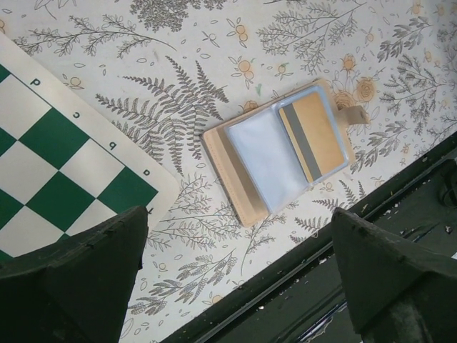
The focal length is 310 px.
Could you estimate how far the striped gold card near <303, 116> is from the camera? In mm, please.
~324 millimeters

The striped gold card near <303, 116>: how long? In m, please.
~0.084 meters

